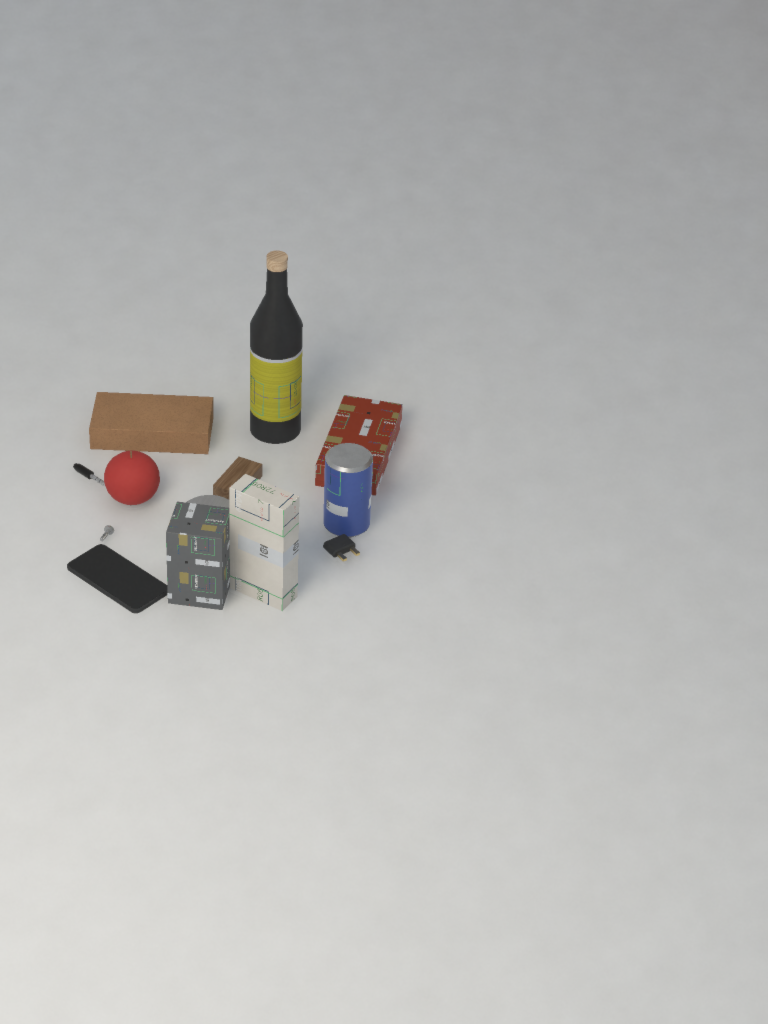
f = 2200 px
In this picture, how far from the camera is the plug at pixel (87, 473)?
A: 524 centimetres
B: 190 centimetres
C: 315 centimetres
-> C
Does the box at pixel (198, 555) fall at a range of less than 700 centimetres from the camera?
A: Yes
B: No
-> A
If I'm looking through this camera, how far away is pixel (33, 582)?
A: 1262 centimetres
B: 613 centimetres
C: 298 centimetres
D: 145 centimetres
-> C
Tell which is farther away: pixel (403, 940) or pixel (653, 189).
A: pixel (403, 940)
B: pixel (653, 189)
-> B
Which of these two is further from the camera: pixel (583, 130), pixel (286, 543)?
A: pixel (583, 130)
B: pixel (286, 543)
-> A
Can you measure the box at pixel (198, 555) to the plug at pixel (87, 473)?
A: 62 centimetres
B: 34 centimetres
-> B
